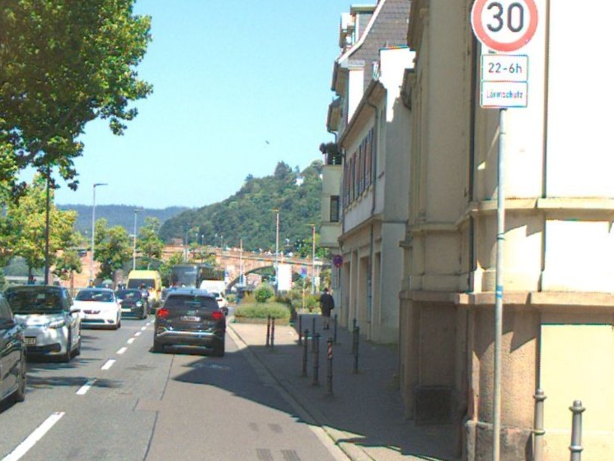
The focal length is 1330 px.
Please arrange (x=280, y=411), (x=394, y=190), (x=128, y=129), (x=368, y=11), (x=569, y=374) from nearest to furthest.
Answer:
(x=569, y=374) < (x=280, y=411) < (x=394, y=190) < (x=128, y=129) < (x=368, y=11)

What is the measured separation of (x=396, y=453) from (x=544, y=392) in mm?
3271

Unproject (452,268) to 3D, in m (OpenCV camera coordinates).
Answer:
(1.78, 0.45, 16.57)

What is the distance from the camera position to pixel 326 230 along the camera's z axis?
70.0 m

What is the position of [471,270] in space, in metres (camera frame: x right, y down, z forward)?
(1.81, 0.43, 14.93)

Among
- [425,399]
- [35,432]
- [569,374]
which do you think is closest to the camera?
[569,374]

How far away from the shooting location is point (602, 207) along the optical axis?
1183 centimetres

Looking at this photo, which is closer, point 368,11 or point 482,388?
point 482,388

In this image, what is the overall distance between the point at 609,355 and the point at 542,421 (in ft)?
5.23

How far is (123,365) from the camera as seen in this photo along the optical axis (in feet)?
87.6

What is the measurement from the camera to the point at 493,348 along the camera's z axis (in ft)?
40.3

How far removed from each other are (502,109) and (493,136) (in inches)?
21.0

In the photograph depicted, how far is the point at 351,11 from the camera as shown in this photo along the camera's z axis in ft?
208

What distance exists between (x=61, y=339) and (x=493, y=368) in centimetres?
1636

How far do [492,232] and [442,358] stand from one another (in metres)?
4.30

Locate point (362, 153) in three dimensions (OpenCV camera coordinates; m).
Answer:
(2.13, -2.84, 52.20)

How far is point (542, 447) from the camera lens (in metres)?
10.5

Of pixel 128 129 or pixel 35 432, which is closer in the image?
pixel 35 432

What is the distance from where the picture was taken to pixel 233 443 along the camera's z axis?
14.4 meters

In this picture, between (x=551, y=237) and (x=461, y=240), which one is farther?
(x=461, y=240)

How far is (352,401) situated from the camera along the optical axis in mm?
19866

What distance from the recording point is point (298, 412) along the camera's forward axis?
18.4m

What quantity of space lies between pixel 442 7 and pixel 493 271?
528 centimetres
